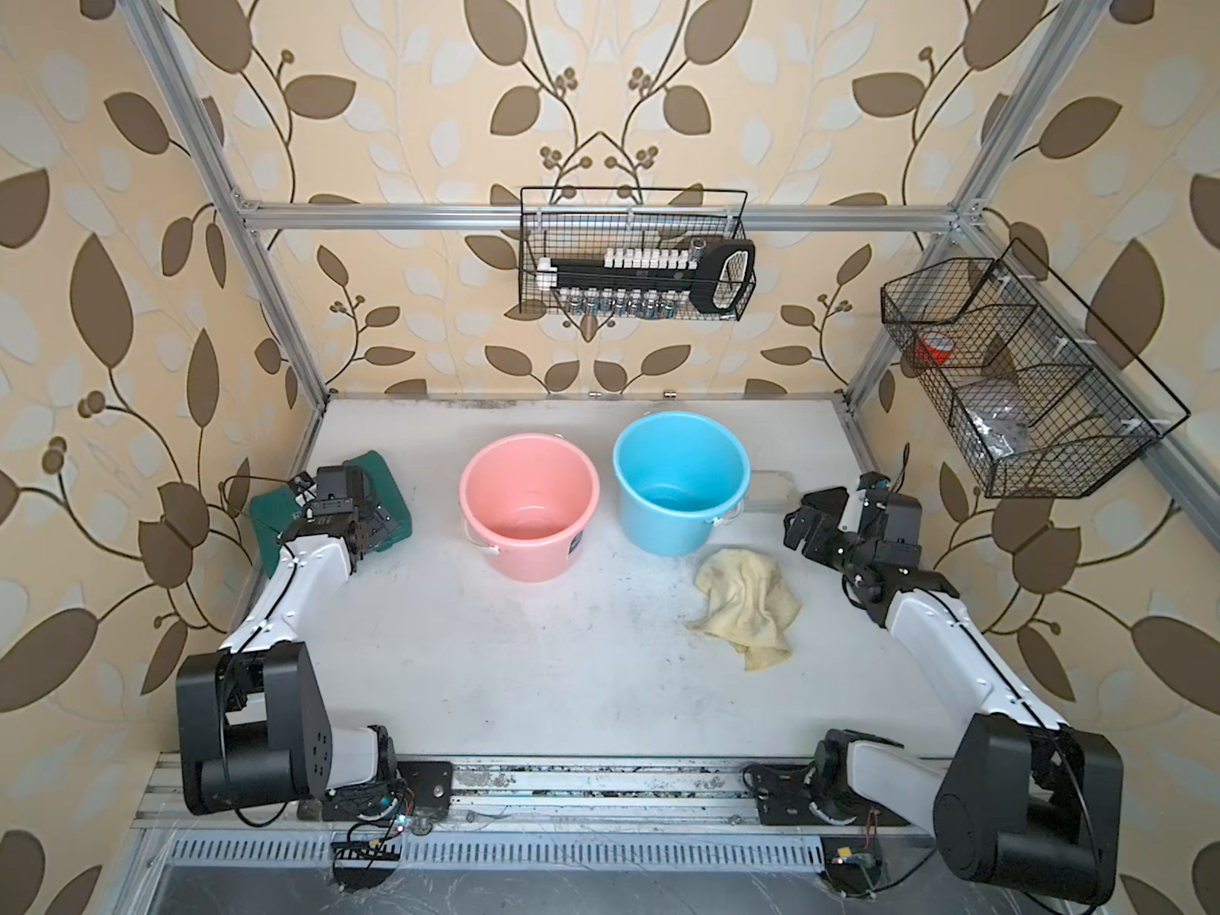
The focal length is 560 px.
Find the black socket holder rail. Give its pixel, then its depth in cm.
(715, 274), 85.4 cm
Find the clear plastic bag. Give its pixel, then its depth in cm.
(1001, 435), 72.1 cm
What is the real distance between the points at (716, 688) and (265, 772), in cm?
63.6
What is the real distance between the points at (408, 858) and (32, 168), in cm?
90.3
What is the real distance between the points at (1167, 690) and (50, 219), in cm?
133.8
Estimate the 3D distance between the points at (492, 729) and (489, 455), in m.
0.41
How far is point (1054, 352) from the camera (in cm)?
73.3
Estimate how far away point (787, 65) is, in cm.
78.2
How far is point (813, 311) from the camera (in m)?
1.10
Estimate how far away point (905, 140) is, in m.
0.85
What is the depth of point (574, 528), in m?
0.81
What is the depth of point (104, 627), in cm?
68.4
